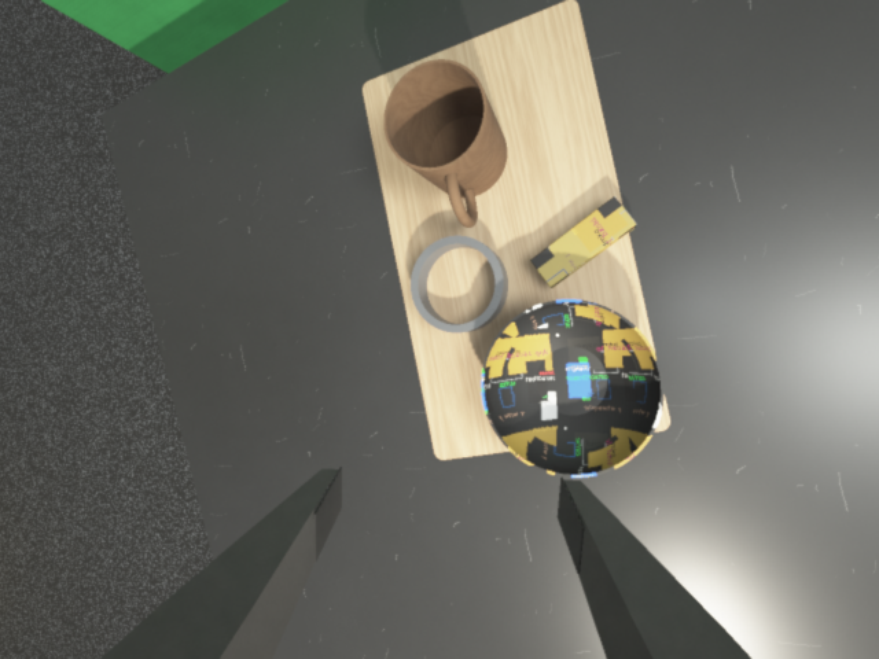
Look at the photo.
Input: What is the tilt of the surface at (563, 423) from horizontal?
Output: 38 degrees
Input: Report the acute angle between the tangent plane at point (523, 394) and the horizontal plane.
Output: 40 degrees
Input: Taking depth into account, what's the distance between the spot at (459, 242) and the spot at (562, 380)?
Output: 16.0 centimeters
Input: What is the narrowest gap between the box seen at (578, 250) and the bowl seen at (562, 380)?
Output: 2.7 centimeters
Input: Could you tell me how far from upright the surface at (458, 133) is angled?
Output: 90 degrees
